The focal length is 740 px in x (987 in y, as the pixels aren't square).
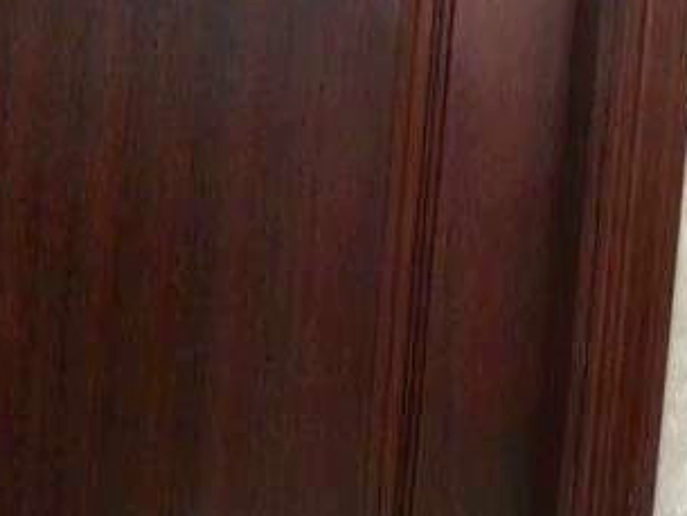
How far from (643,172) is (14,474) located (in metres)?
0.578

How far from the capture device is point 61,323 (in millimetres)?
705

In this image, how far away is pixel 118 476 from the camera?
701 millimetres

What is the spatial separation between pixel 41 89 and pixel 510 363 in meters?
0.451

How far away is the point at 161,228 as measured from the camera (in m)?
0.698

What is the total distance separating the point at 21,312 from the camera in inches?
27.85

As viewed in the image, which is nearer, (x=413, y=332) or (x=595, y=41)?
(x=595, y=41)

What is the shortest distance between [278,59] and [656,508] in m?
0.442

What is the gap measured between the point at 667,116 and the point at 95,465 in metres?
0.545

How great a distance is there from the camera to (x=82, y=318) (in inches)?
27.68

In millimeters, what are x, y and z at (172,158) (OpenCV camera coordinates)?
(-145, -65, 697)

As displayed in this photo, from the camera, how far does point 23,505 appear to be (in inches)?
27.87

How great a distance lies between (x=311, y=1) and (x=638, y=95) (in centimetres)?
30.0

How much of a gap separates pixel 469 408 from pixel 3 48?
1.543ft

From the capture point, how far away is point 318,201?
2.247 feet

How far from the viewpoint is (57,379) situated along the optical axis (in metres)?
0.705

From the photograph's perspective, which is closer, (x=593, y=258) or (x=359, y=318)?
(x=593, y=258)

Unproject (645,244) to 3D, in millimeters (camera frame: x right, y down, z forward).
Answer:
(238, -9, 543)

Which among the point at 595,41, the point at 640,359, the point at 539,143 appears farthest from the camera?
the point at 539,143

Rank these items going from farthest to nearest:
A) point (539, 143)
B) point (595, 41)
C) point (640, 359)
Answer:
point (539, 143), point (595, 41), point (640, 359)

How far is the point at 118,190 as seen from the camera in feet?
2.300

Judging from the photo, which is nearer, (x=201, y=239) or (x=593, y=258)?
(x=593, y=258)

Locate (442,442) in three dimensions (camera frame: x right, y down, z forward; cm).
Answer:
(9.5, 12.9, 67.4)
